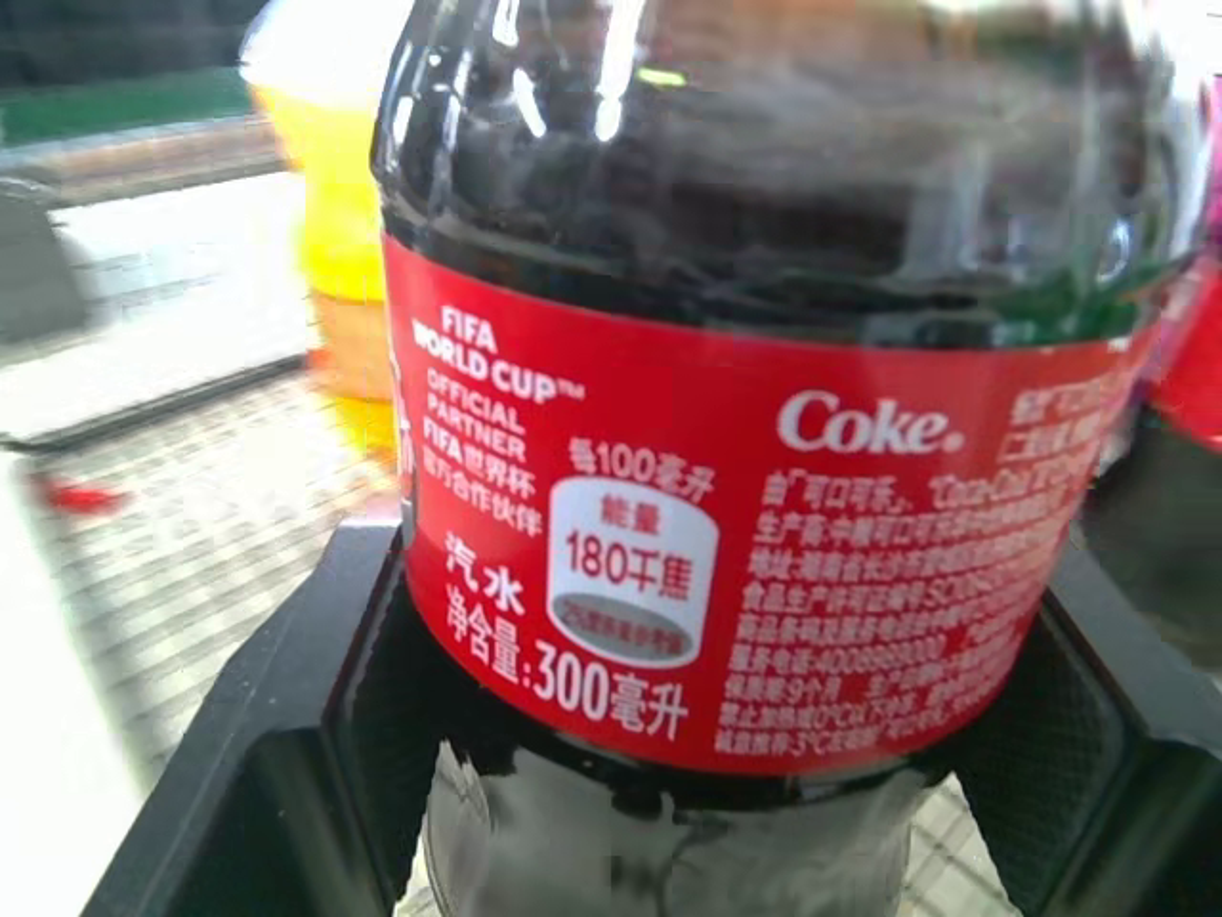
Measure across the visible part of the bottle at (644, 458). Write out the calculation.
Actual span ≈ 5.3 cm
Endpoints: (400, 458), (1096, 458)
Span in the image = 1096 − 400 = 696 px
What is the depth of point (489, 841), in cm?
6.9
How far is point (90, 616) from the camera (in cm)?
20.3
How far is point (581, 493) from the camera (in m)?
0.052
